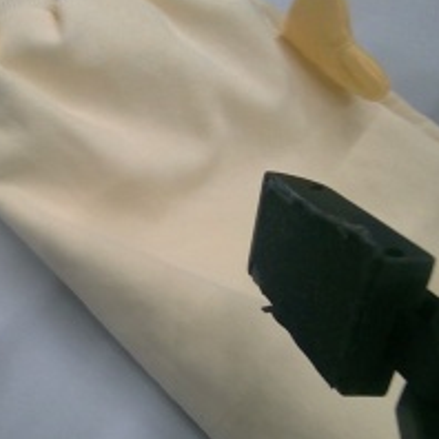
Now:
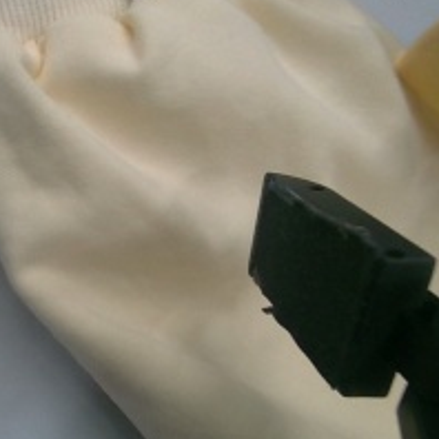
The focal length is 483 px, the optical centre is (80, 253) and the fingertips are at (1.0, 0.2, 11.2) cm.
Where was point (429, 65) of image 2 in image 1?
[302, 25]
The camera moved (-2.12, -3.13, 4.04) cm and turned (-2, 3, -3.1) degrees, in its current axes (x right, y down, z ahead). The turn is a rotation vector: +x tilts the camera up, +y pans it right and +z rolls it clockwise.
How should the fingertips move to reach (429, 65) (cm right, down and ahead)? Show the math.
Match in image 1: (302, 25)
Lens distortion: small
Corrected for the turn = (302, 25) rotated by (2, -3, 3.1) degrees = (288, 21)
Disparity in x = 288 - 429 = -141 px
Pixels from centre = 288 - 80 = 208 px
Depth = (focal length * move right - pixels from centre * move ahead) / disparity = (483 * (-2.12) - 208 * 4.04) / (-141) = (-1023.96 - 840.32) / (-141) = -1864.28 / (-141) = 13.2 cm
Right of the camera: about 9.7 cm
Down from the camera: about -5.2 cm
Offset = (right, down, depth) - fingertips = (9.7, -5.2, 13.2) - (1.0, 0.2, 11.2) = (8.7, -5.4, 2.0) cm
Between the fingers? no
